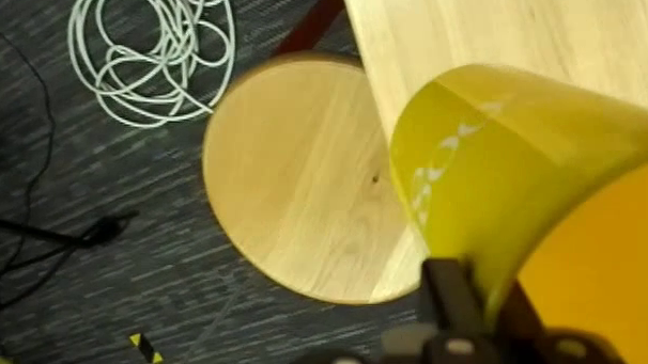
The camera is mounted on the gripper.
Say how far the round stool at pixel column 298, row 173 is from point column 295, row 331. They're about 1.09 metres apart.
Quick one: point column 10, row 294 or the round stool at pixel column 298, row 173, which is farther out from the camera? Point column 10, row 294, it's more distant.
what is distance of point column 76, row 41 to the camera The depth is 1.79 metres.
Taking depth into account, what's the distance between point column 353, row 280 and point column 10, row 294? About 1.59 metres apart.
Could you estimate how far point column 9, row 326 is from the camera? Maybe 2.32 metres.
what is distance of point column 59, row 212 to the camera Approximately 2.04 metres.
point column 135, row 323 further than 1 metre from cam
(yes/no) yes
